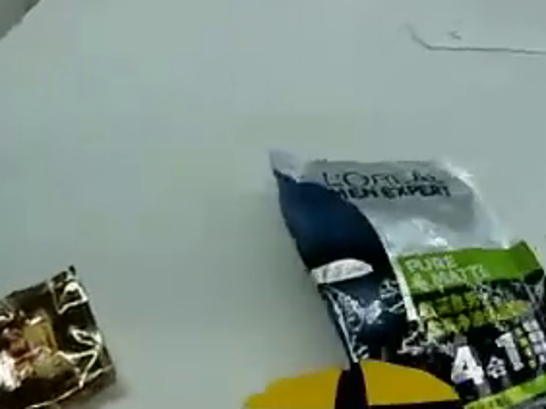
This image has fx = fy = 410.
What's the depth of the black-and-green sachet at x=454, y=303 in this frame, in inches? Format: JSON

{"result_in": 5.0}

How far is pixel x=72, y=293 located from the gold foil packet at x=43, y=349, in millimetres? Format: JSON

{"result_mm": 29}

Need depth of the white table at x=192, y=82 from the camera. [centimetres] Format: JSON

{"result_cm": 27.8}

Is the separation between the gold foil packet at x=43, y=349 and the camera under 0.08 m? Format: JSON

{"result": false}

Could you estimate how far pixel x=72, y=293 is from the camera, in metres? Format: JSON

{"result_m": 0.161}

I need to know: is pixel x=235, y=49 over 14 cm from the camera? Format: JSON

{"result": true}

